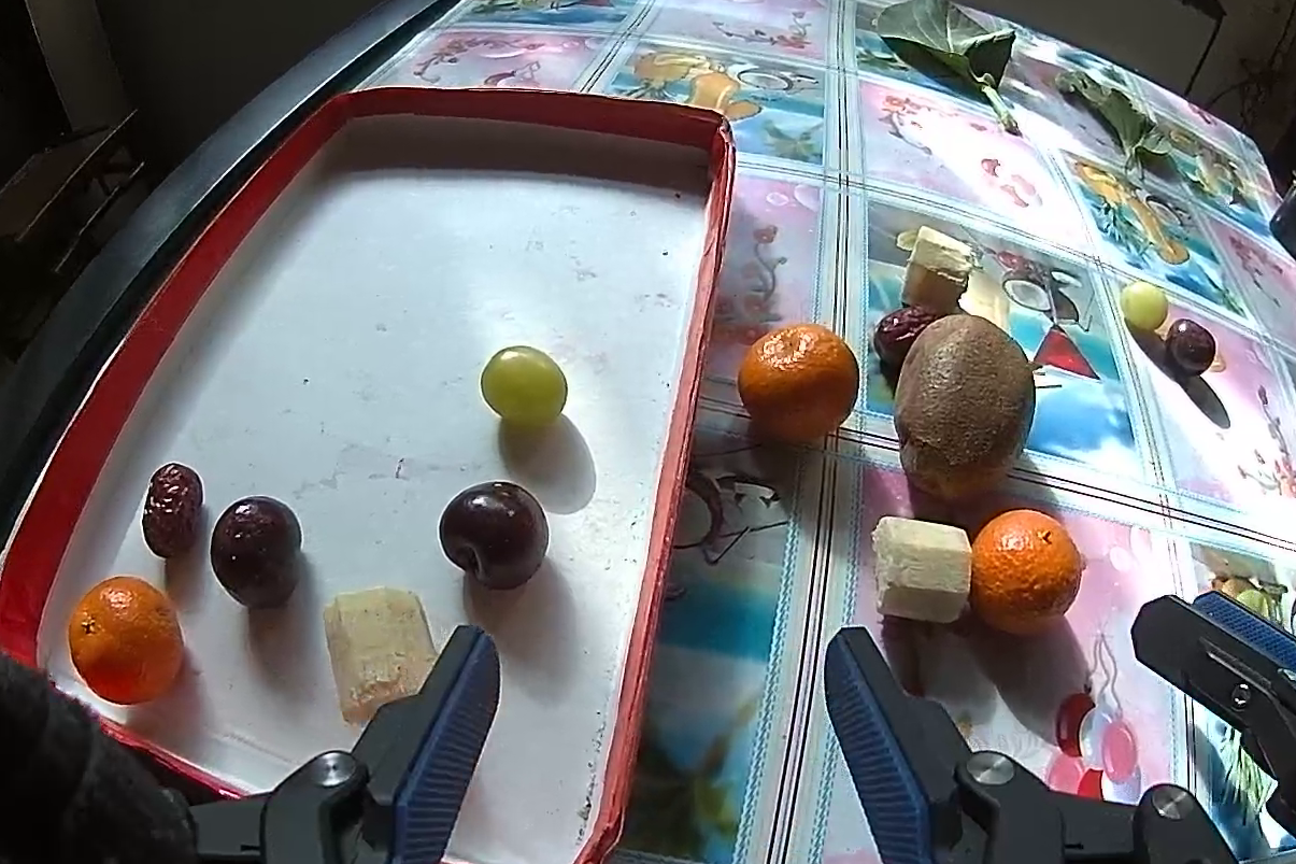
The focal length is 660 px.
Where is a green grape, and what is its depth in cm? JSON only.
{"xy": [522, 382], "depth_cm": 18.4}
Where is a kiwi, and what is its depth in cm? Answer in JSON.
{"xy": [965, 392], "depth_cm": 17.5}
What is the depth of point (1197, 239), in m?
0.316
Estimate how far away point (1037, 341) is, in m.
0.239
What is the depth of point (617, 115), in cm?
26.7
